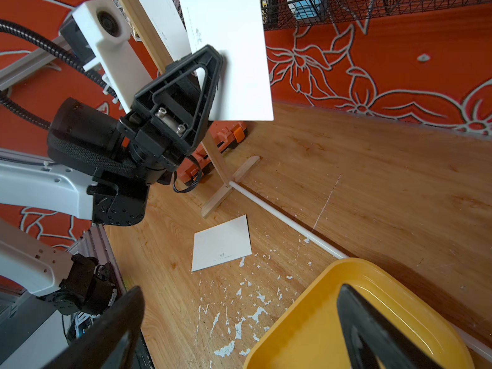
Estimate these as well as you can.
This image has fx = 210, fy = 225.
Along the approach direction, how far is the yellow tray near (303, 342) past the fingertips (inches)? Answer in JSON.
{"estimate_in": 4.8}
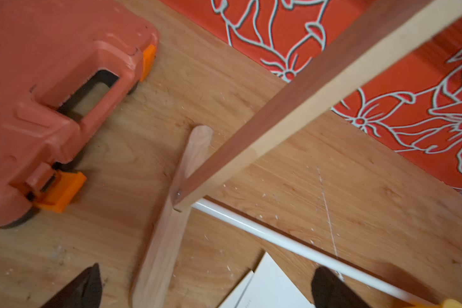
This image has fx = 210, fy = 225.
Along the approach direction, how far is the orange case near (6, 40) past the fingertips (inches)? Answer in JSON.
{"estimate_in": 5.9}
